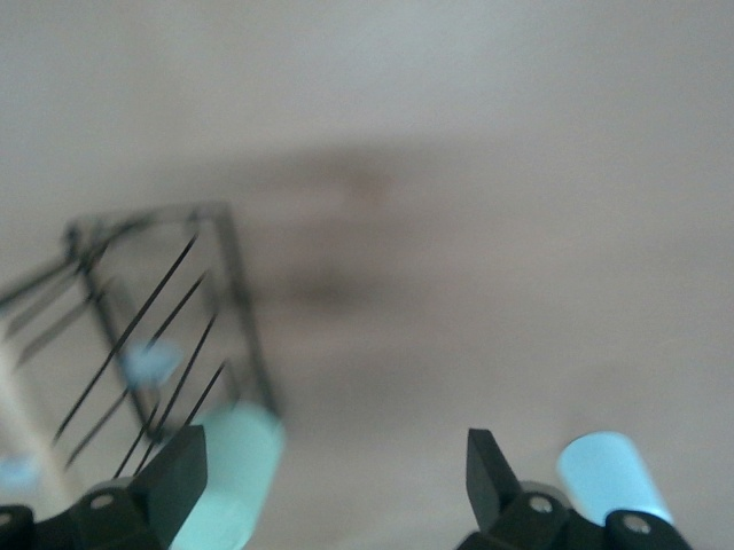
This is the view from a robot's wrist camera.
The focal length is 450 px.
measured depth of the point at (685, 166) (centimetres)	33.6
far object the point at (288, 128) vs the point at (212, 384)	point at (212, 384)
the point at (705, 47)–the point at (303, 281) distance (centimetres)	33.9
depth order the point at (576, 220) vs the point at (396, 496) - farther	point at (396, 496)
